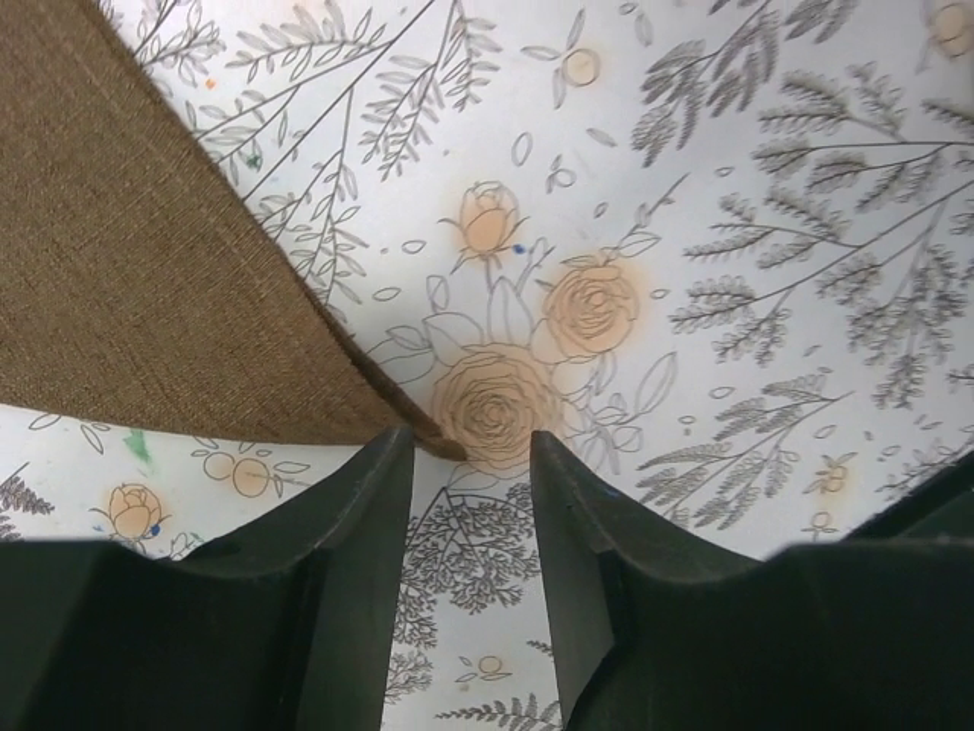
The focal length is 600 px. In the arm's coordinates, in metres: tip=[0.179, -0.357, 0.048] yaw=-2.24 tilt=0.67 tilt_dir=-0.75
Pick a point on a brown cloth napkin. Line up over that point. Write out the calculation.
Brown cloth napkin: pixel (154, 312)
Where the gripper would land: (464, 409)
Offset right in the image ≈ -0.087 m
Offset up in the image ≈ 0.029 m
Image right, in the arm's axes = (cos(yaw), sin(yaw)) = (cos(-2.24), sin(-2.24)) = (-0.620, -0.784)
Image up, in the arm's axes = (-sin(yaw), cos(yaw)) = (0.784, -0.620)
Move = offset right × image right + offset up × image up = -0.087 × (-0.620, -0.784) + 0.029 × (0.784, -0.620) = (0.077, 0.050) m
Target = tip + move = (0.179, -0.357) + (0.077, 0.050) = (0.256, -0.307) m
Distance to move = √(0.077² + 0.050²) = 0.092 m
Already lined up (within 0.02 m)? 0.092 ≥ 0.02, so no
